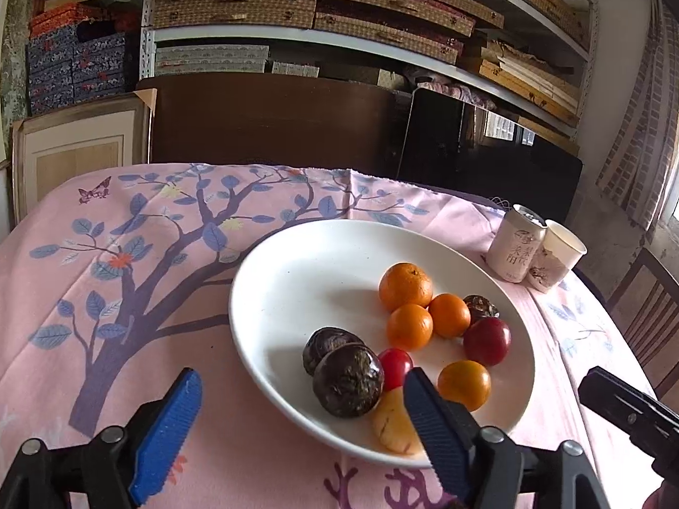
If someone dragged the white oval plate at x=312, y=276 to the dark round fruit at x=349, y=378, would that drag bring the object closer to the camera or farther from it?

closer

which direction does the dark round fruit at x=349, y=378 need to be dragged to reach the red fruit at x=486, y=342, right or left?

right

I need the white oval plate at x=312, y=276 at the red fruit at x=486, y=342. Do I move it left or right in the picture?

right

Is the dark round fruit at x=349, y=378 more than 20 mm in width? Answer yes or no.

yes

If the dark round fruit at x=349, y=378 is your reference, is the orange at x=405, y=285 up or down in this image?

up

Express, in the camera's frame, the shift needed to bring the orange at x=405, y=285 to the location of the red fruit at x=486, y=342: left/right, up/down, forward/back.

right: 55 mm, down: 43 mm and back: 38 mm

